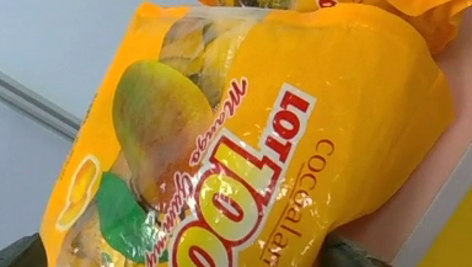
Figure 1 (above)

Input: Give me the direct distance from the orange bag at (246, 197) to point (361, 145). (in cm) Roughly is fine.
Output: I get 3 cm.
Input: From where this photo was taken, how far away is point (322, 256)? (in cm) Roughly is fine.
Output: Its depth is about 14 cm.
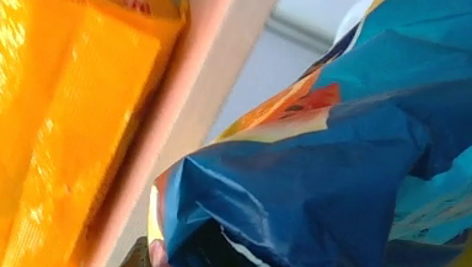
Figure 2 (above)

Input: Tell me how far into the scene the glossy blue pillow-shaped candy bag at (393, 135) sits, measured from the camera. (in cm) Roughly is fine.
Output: Looks like 12 cm.
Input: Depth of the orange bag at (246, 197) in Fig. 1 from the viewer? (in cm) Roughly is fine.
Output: Estimated at 15 cm.
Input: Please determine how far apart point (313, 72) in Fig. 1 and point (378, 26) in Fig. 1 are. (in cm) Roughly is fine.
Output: That's roughly 2 cm.
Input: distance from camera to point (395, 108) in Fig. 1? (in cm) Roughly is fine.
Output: Maybe 15 cm.
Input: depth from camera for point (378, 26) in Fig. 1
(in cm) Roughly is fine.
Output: Looks like 16 cm.
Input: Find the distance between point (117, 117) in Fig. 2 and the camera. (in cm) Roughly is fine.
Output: Close to 18 cm.
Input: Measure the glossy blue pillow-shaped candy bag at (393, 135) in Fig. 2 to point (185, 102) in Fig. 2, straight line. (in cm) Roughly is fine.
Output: About 7 cm apart.
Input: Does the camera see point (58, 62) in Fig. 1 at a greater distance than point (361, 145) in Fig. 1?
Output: yes
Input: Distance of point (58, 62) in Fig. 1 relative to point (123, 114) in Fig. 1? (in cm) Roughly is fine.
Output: approx 57 cm
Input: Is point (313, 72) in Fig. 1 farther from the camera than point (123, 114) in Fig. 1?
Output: no
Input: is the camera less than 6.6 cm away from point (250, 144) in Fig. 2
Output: no
